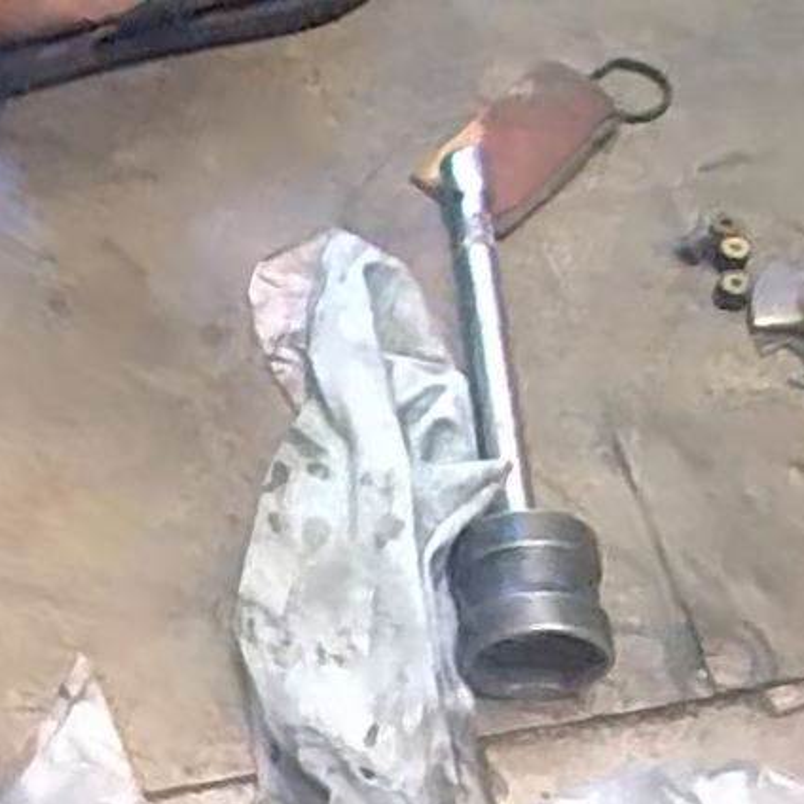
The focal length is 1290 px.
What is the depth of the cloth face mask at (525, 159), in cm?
61.1
